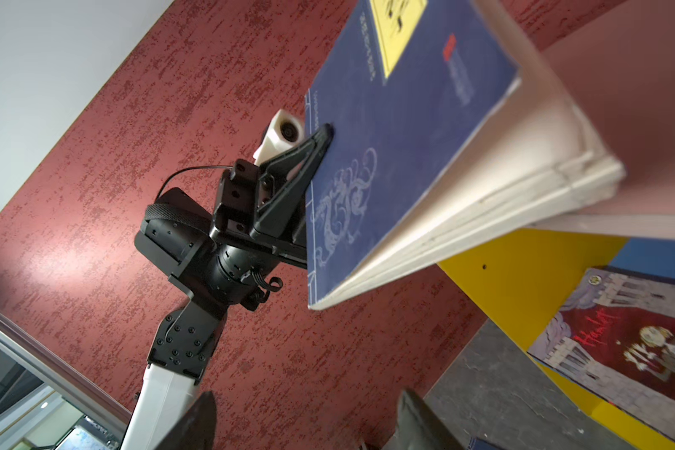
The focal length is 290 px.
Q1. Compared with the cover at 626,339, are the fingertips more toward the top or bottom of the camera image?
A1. bottom

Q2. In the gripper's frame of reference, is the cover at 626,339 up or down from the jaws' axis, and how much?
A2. down by 13.0 cm

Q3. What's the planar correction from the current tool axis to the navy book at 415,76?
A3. right by 4.5 cm; up by 9.3 cm

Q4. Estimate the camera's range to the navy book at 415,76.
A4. about 11.0 cm

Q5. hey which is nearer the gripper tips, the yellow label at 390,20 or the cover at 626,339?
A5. the yellow label

